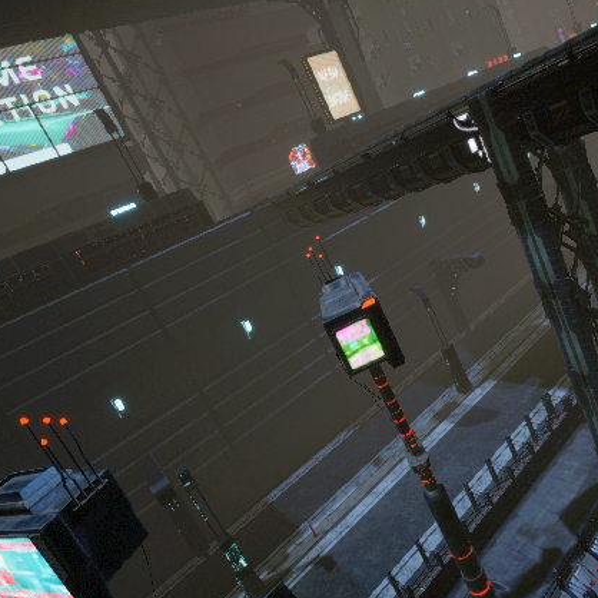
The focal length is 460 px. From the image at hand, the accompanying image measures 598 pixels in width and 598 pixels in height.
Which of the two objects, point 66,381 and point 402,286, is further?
point 402,286

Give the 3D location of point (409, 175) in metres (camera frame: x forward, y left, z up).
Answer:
(13.83, -3.53, 3.87)

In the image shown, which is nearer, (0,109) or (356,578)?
(356,578)

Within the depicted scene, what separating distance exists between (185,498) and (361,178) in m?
15.0

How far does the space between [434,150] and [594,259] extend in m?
6.05

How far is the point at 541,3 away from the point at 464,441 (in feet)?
262

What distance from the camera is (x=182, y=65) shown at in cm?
3168

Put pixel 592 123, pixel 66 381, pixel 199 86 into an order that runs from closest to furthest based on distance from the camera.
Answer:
pixel 592 123, pixel 66 381, pixel 199 86

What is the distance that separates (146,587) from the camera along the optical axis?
19801 millimetres

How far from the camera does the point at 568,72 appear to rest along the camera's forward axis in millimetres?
8419

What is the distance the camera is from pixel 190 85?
103ft

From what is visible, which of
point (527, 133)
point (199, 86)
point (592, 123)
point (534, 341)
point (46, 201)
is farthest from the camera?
point (199, 86)

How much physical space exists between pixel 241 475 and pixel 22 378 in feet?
31.5

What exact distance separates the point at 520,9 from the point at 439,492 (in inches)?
3388

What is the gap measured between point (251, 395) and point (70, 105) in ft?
66.4

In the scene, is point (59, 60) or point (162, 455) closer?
point (162, 455)

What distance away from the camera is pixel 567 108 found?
29.5 ft

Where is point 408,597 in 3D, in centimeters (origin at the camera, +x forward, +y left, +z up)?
(1223, -300, -794)

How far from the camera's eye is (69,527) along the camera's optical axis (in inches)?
261

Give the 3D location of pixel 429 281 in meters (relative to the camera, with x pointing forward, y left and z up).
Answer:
(26.42, -7.92, 1.08)

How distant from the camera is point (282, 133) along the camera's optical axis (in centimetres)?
3571

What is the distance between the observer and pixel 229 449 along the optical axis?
2110 centimetres

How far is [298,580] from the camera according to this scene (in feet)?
53.2
